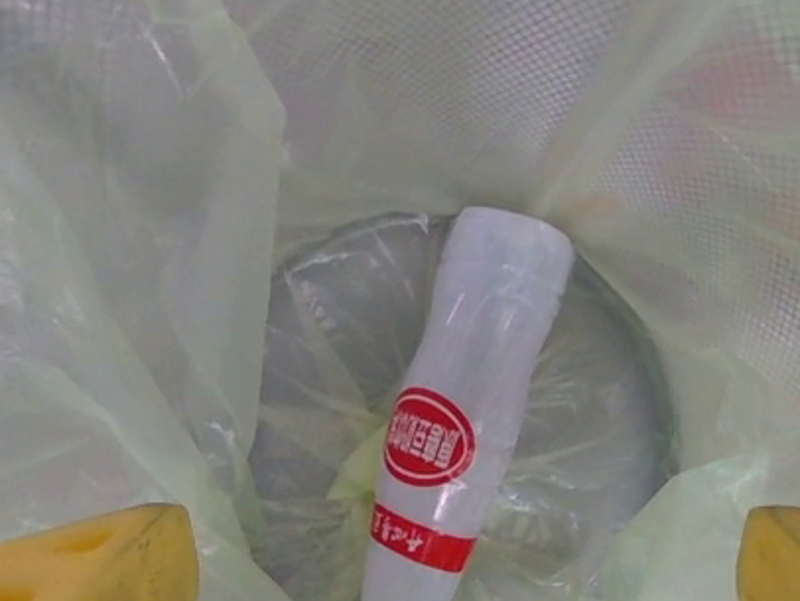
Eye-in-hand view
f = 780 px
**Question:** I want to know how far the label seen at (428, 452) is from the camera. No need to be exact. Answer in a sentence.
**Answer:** The label seen at (428, 452) has a depth from the camera of 30cm.

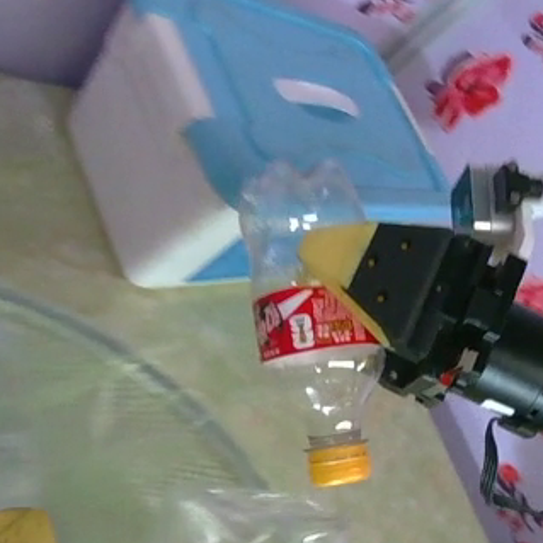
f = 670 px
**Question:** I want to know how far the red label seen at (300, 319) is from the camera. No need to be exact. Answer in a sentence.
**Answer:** The red label seen at (300, 319) has a depth from the camera of 31cm.

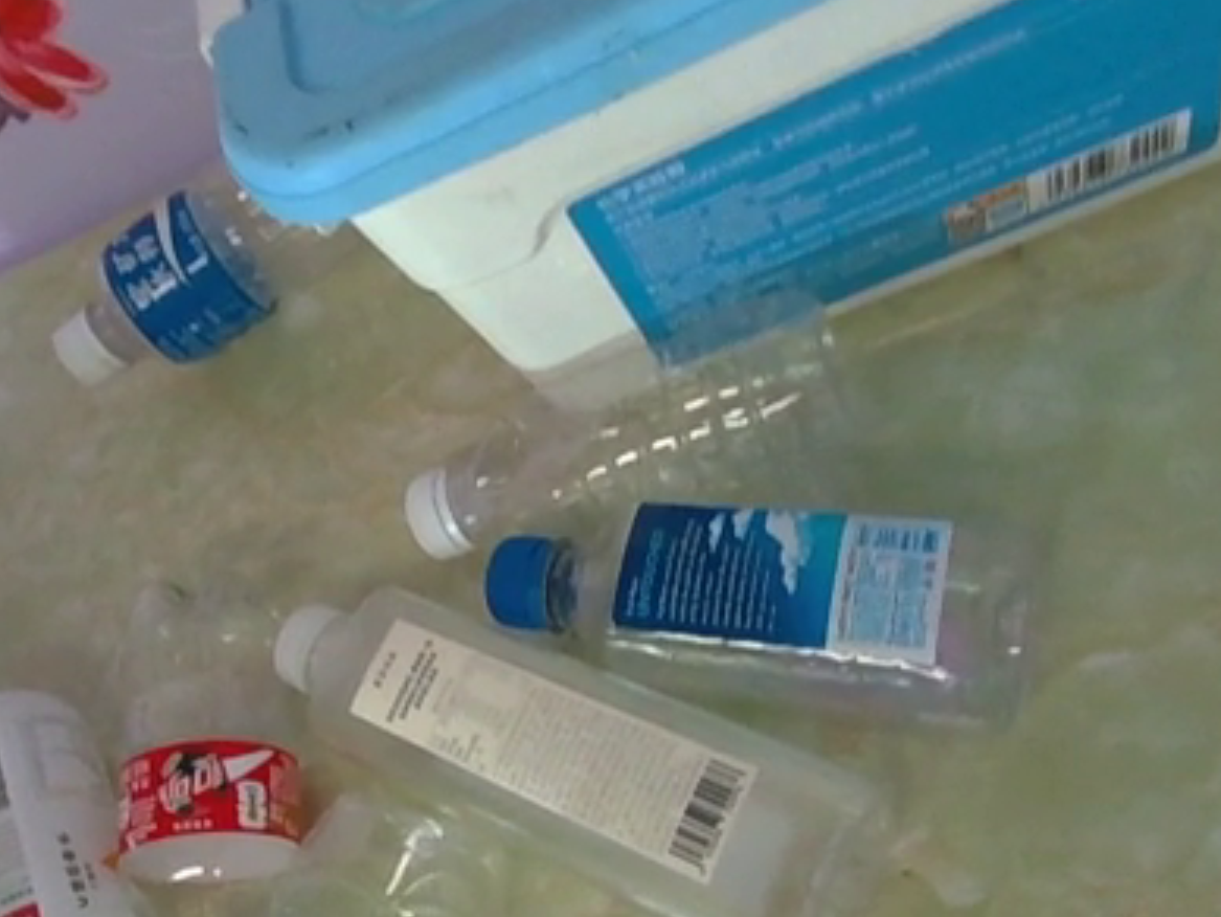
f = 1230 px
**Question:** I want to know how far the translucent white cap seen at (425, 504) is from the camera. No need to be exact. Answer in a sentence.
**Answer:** The translucent white cap seen at (425, 504) has a depth from the camera of 43cm.

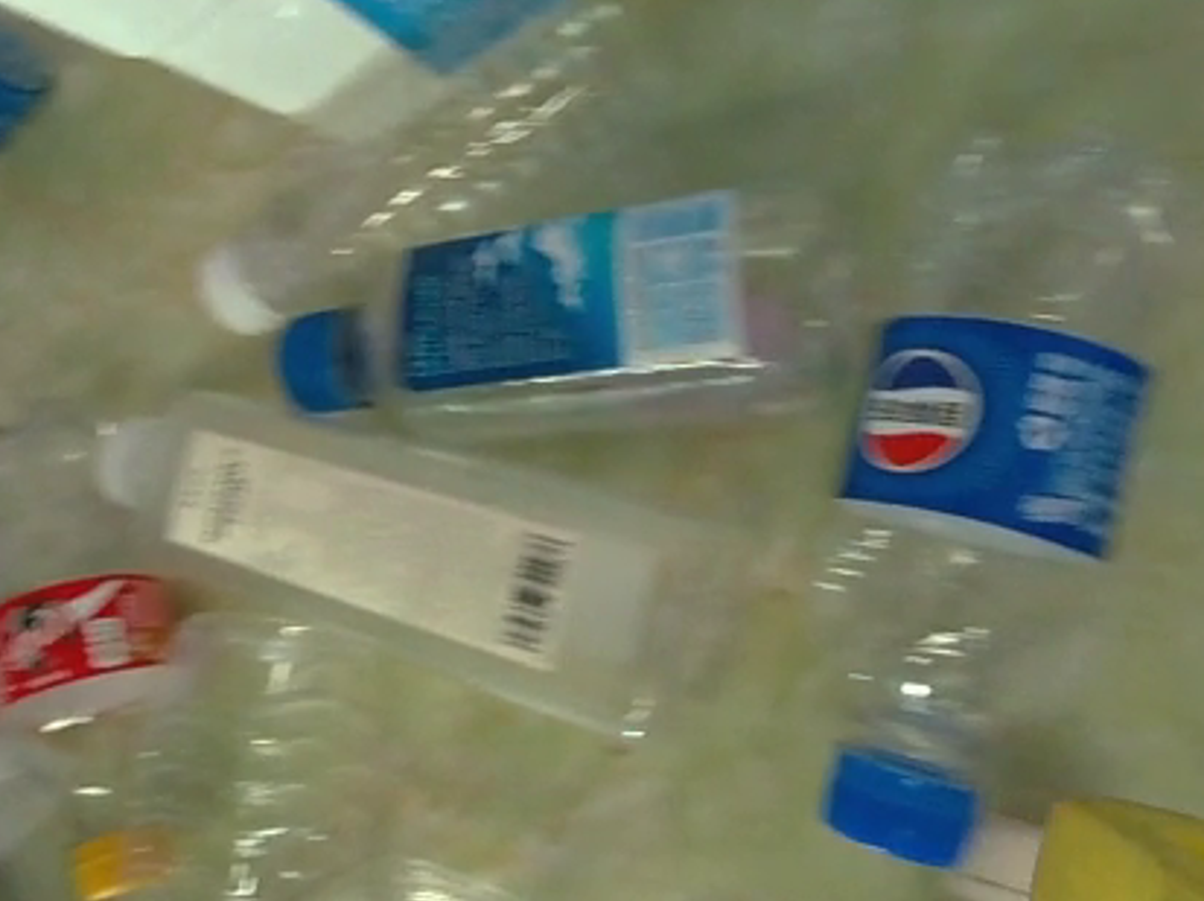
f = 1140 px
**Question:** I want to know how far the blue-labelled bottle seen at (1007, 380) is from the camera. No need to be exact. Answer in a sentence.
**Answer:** The blue-labelled bottle seen at (1007, 380) has a depth from the camera of 23cm.

